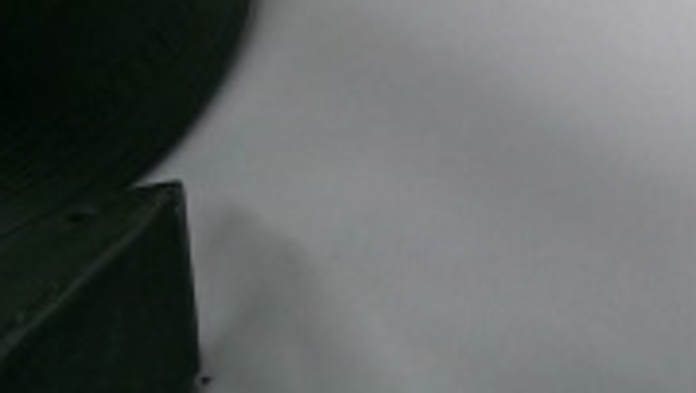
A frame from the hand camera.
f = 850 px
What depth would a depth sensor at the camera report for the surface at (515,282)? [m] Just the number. 0.106
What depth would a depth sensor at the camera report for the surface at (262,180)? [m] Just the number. 0.119
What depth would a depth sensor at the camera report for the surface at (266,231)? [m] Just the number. 0.116
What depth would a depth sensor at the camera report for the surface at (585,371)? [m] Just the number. 0.100
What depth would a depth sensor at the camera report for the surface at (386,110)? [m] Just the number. 0.119
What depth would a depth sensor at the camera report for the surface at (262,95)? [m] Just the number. 0.124
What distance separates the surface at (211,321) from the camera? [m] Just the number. 0.113
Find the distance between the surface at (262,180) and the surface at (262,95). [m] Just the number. 0.013
